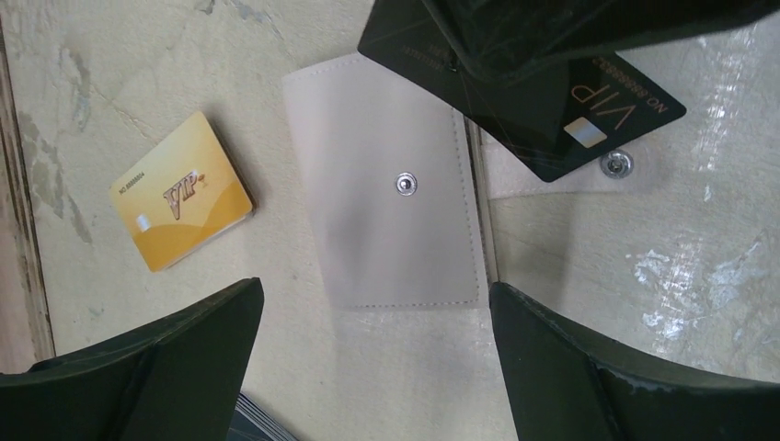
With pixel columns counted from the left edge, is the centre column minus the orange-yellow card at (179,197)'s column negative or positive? positive
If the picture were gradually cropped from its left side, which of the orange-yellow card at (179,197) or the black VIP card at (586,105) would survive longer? the black VIP card
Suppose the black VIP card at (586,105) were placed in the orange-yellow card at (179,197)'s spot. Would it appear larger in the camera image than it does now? no
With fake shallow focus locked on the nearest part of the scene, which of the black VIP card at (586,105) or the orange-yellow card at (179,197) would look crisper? the black VIP card
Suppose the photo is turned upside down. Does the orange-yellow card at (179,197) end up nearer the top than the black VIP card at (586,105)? yes
